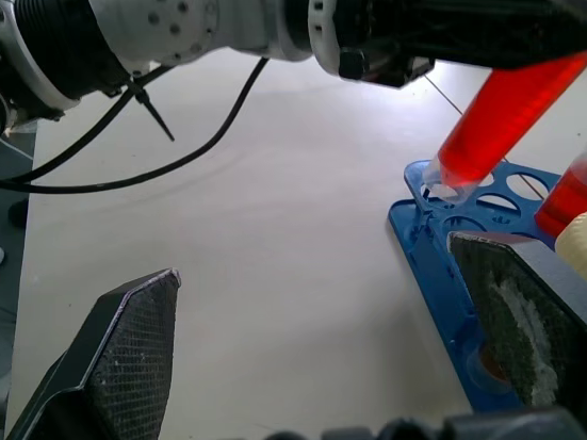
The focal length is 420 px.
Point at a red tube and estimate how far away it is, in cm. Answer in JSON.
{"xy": [515, 97], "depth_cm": 17.6}
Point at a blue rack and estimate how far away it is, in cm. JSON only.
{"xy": [423, 221], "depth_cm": 28.0}
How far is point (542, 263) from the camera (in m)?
0.072
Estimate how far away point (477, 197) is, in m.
0.264
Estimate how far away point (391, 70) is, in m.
0.181
